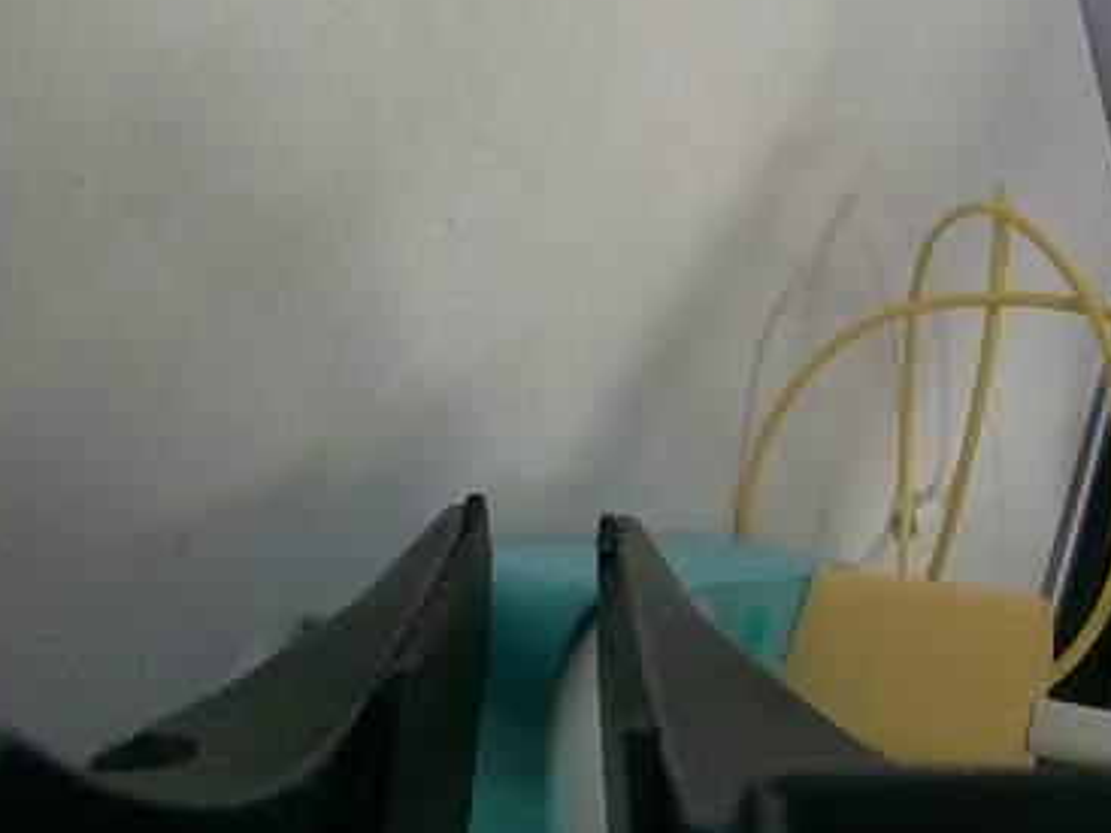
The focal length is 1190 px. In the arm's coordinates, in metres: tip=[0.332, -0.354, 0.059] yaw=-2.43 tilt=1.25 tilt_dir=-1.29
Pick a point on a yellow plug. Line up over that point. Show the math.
Yellow plug: at (927, 667)
Where the gripper would land: (303, 540)
Gap right in the picture ≈ 0.082 m
Gap up in the picture ≈ -0.019 m
Picture right, in the arm's axes = (cos(yaw), sin(yaw)) = (cos(-2.43), sin(-2.43)) = (-0.757, -0.653)
Picture up, in the arm's axes = (-sin(yaw), cos(yaw)) = (0.653, -0.757)
Move = gap right * picture right + gap up * picture up = 0.082 * (-0.757, -0.653) + (-0.019) * (0.653, -0.757) = (-0.074, -0.039) m
New position = tip + move = (0.332, -0.354) + (-0.074, -0.039) = (0.258, -0.393) m
Length of the move = sqrt((-0.074)^2 + (-0.039)^2) = 0.084 m
Lined up to begin with (within 0.02 m)? 0.084 >= 0.02, so no
